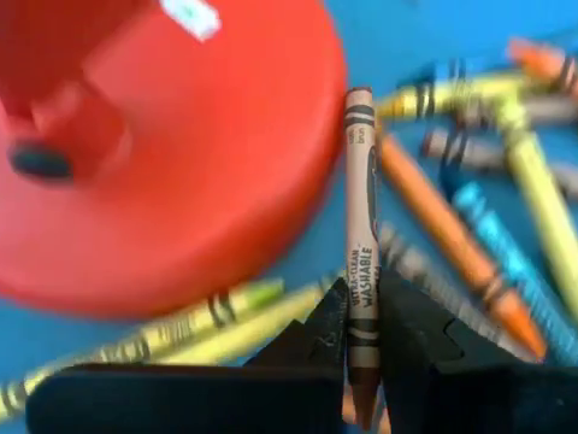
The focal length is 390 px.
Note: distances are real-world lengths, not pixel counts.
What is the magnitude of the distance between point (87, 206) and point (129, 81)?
1.64 inches

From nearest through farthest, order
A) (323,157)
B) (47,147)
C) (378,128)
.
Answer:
(47,147)
(323,157)
(378,128)

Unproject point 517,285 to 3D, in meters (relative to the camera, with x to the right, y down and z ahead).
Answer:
(0.067, 0.020, 0.110)

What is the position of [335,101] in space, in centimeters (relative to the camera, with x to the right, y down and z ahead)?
(1.4, -3.5, 11.9)

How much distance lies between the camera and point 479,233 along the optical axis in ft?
0.38

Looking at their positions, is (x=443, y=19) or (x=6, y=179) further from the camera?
(x=443, y=19)

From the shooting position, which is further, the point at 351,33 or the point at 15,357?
the point at 351,33

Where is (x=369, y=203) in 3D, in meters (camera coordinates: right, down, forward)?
(0.021, -0.004, 0.103)

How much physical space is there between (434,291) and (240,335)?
5.8 cm

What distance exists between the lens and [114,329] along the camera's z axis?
12.0 cm

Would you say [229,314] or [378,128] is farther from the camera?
[378,128]

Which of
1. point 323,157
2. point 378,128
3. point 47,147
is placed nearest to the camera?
point 47,147

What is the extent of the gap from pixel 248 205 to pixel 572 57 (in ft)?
0.44

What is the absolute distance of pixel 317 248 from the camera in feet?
0.41

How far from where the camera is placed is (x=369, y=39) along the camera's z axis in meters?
0.15

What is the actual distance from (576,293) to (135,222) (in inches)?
4.87

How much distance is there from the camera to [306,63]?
121mm

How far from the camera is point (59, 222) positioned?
0.11m

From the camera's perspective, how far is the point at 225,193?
10.7 cm

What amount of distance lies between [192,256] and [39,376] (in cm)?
6.0

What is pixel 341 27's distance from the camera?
0.522 feet

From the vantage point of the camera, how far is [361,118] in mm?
111

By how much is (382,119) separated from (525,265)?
0.221ft
